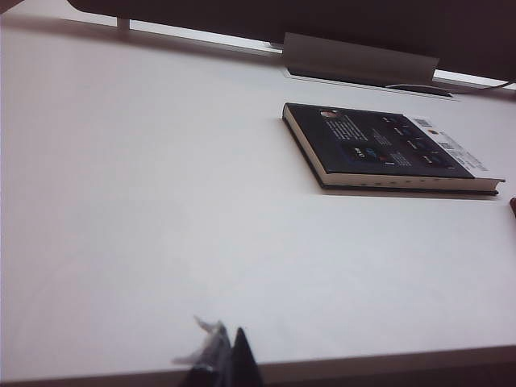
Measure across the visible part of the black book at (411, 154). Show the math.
True span ≈ 24.1 cm
Edge pixels: (298, 144), (480, 161)
Apparent span = √((480 − 298)² + (161 − 144)²) = 183 px
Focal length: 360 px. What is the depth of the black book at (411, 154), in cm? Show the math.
Distance = focal length × true span / apparent span = 360 × 24.1 / 183 = 47.4 cm
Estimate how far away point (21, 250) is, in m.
0.259
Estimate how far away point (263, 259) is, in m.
0.298
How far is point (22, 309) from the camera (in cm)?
22.4
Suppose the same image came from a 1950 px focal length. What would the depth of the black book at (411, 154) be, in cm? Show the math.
Distance = focal length × true span / apparent span = 1950 × 24.1 / 183 = 256.8 cm
